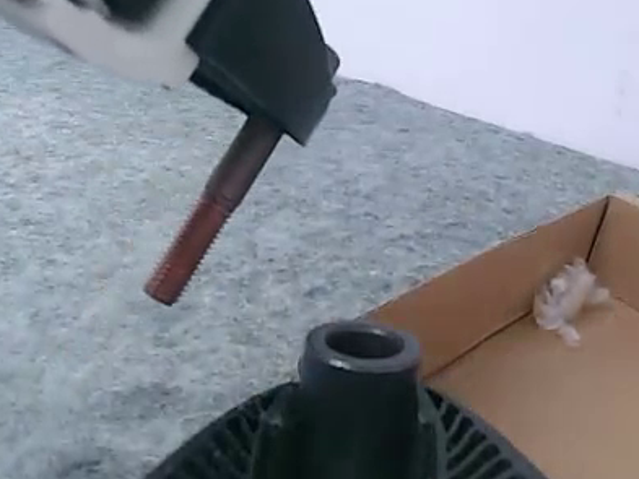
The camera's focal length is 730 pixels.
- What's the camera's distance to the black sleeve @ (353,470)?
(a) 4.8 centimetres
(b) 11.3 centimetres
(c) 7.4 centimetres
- (b)
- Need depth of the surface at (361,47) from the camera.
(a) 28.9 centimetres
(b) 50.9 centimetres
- (b)
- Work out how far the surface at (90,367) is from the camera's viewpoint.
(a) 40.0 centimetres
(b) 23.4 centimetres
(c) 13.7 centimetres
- (b)
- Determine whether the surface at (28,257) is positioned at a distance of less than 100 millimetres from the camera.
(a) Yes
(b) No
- (b)
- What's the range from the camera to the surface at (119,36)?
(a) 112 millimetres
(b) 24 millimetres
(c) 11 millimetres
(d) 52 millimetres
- (a)
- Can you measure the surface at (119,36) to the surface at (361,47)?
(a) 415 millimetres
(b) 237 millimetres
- (a)
